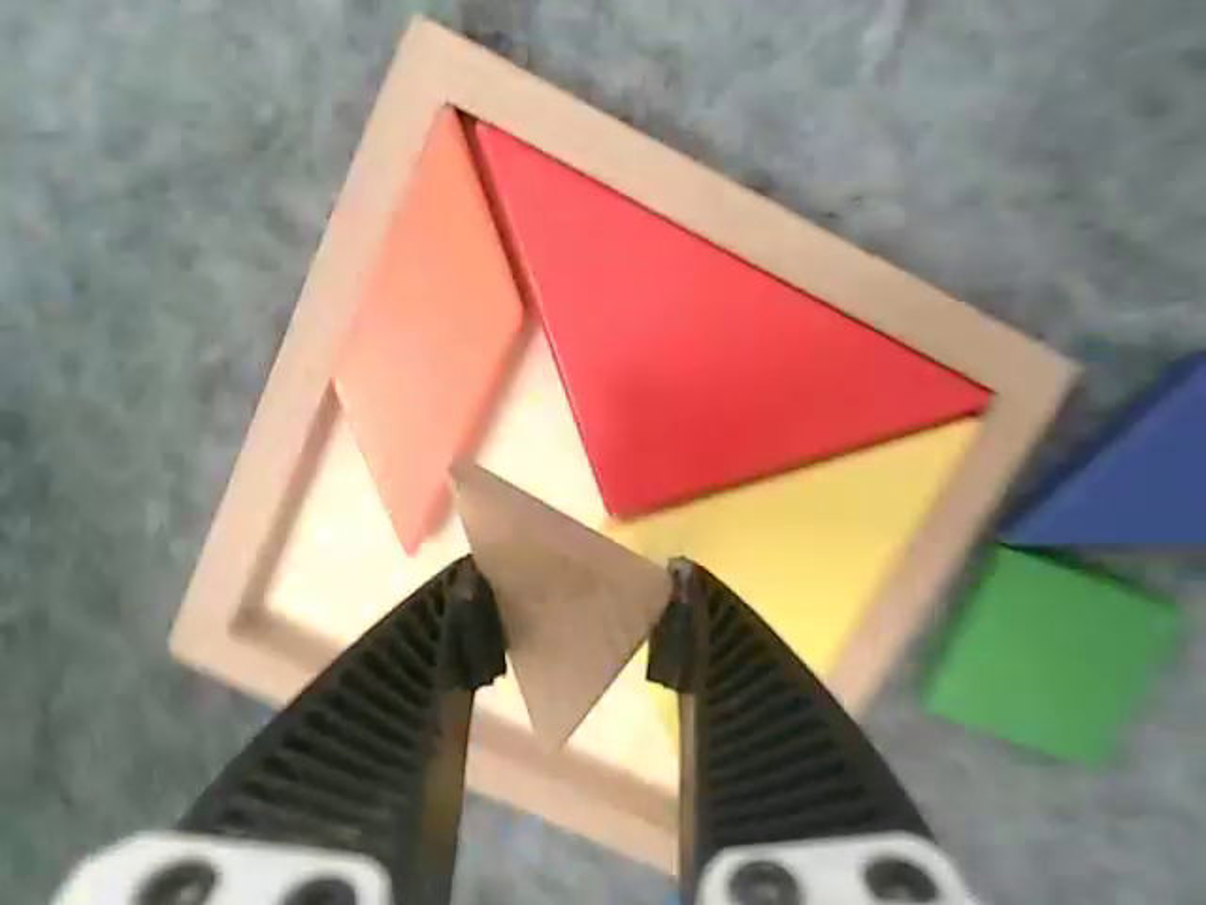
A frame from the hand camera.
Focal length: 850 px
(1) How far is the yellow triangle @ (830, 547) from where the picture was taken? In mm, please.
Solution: 151 mm
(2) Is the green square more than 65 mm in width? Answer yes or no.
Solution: No
